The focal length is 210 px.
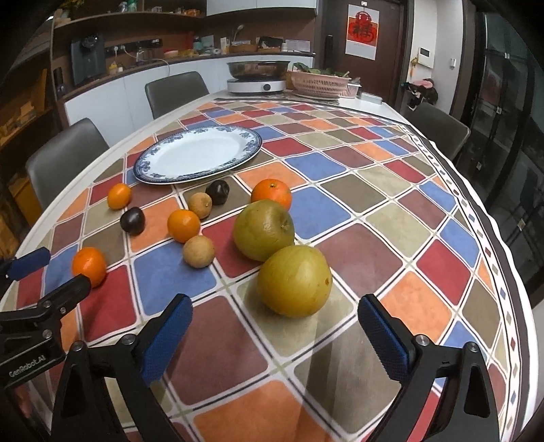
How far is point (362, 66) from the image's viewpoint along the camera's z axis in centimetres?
155.3

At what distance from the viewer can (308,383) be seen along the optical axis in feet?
0.359

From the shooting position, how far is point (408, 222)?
0.705 ft

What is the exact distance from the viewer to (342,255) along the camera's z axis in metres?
0.180

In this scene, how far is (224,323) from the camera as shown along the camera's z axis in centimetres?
13.7

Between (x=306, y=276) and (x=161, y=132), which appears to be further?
(x=161, y=132)

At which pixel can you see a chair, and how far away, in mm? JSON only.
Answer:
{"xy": [439, 127], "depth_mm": 494}

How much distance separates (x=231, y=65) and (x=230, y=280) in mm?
871

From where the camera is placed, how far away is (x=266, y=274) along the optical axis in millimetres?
126

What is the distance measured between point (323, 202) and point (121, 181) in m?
0.312

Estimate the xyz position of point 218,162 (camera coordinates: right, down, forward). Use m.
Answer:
(-0.083, -0.105, 0.286)

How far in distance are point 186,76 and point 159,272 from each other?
42.28 inches

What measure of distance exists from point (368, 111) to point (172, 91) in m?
0.846

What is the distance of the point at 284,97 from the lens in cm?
65.7

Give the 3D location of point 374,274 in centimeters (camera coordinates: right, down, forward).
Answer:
(8.7, 3.5, 16.7)

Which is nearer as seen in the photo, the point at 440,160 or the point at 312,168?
the point at 312,168

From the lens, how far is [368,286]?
0.524 feet

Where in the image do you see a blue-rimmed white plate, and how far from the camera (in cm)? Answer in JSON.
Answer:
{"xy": [142, 166], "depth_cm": 27.3}

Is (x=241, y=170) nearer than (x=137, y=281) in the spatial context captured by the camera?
No
